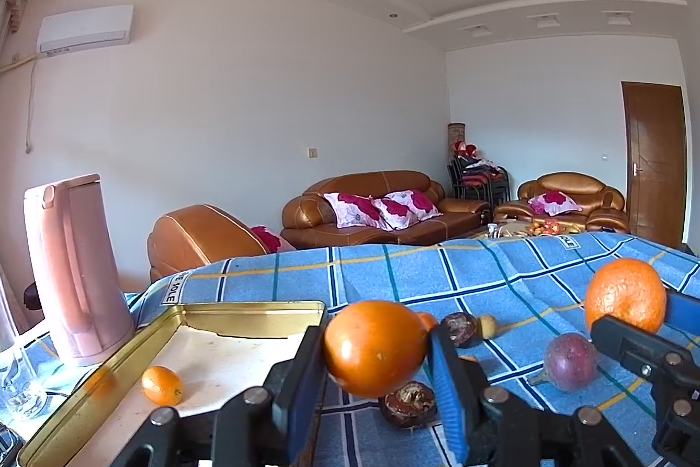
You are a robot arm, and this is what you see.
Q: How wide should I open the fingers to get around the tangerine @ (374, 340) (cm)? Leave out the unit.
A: 4
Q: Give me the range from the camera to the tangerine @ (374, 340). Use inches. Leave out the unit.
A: 4
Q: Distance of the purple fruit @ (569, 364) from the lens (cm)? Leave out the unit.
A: 21
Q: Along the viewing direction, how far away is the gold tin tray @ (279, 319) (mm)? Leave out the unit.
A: 336
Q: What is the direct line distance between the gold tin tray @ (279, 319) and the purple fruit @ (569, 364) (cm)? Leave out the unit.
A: 29
